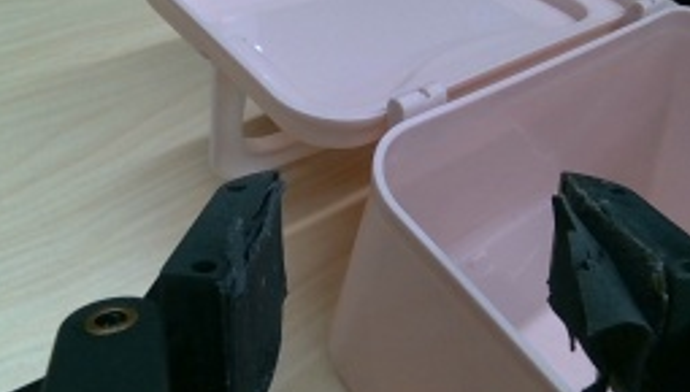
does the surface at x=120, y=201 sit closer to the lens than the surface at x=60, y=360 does no
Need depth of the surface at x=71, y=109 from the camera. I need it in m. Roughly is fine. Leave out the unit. 0.33
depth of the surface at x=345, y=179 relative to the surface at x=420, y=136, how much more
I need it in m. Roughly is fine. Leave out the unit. 0.14
